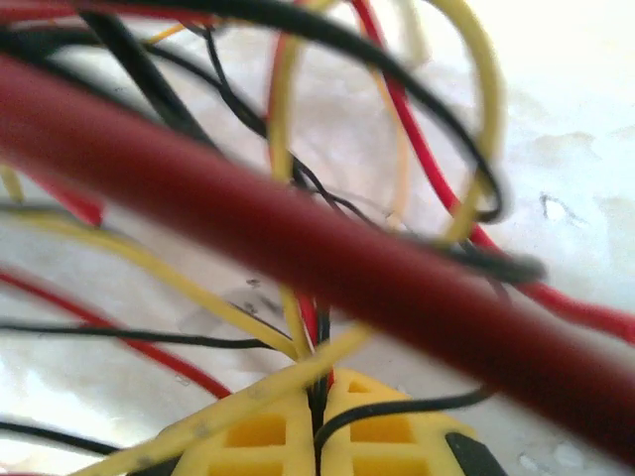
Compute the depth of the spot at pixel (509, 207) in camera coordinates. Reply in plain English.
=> The z-distance from the camera to the spot at pixel (509, 207) is 0.128 meters.
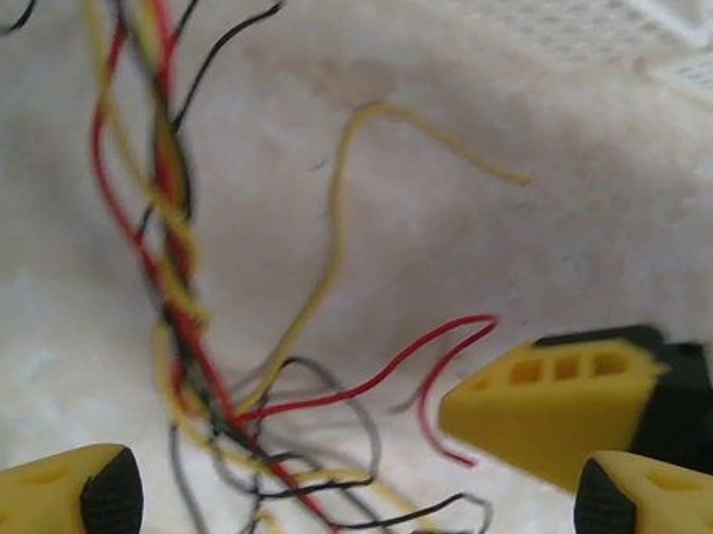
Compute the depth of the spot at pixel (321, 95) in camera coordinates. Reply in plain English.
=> The z-distance from the camera to the spot at pixel (321, 95) is 0.256 meters.
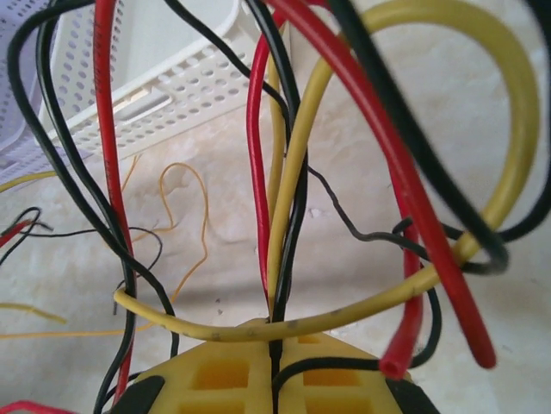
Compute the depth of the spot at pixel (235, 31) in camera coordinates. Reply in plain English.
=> The z-distance from the camera to the spot at pixel (235, 31) is 0.205 meters.
